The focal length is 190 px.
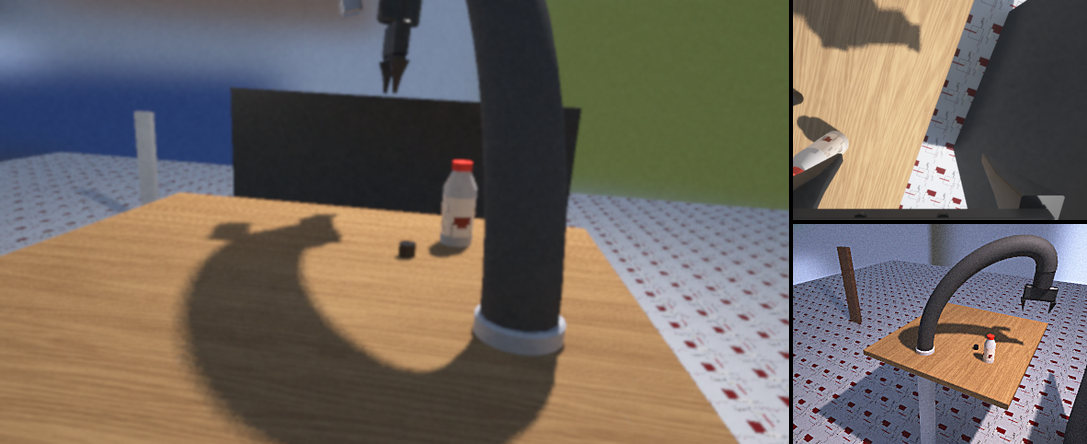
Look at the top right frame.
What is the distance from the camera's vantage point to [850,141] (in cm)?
36.3

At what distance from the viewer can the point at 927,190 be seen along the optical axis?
123.8 cm

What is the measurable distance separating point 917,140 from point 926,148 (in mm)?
816

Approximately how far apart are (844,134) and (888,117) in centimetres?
9.6

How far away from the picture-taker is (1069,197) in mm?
329

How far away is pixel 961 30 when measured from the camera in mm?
321

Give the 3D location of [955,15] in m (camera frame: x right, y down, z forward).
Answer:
(0.025, -0.158, 0.315)

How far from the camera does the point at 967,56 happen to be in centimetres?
103.8

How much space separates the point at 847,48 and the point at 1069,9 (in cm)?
55.0

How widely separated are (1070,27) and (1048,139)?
0.926 feet

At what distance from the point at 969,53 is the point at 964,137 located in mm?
453

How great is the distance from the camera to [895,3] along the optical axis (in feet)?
1.005

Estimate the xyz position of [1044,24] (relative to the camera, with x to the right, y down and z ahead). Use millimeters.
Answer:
(320, -264, 599)

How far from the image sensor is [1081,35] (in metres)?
0.430

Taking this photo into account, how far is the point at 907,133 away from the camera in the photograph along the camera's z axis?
363 millimetres

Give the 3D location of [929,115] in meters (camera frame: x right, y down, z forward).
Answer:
(-0.021, 0.011, 0.356)

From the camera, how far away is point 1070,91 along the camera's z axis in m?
0.408
